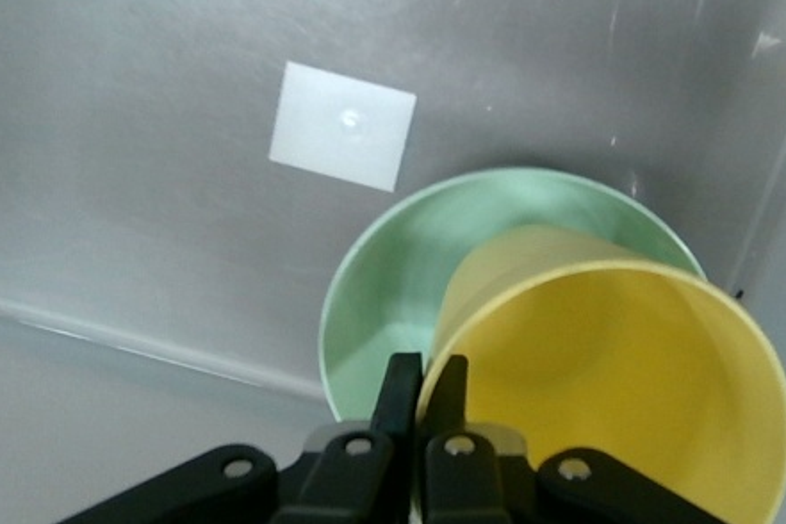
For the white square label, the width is 46 mm.
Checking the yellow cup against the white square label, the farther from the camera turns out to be the white square label.
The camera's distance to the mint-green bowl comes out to 225 mm.
